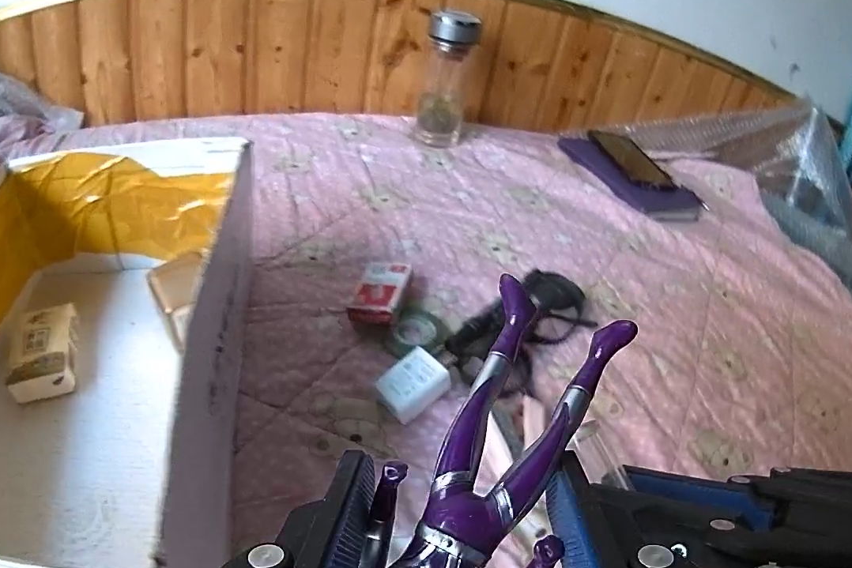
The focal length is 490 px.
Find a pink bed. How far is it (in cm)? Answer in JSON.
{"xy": [740, 304], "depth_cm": 50.2}
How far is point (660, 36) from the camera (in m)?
0.644
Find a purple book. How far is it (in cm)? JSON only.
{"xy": [618, 181], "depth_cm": 63.2}
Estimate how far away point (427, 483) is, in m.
0.284
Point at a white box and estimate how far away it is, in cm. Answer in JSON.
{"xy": [210, 367], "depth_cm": 21.1}
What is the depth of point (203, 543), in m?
0.167
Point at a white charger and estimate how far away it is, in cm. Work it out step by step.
Position in the image: (413, 383)
Edges: (386, 408), (439, 361)
Size in pixels = √((439 − 386)² + (408 − 361)²) = 71 px
True size ≈ 4.6 cm
Distance from the camera = focal length × true size ÷ size in pixels = 490 × 4.6 ÷ 71 = 31.7 cm
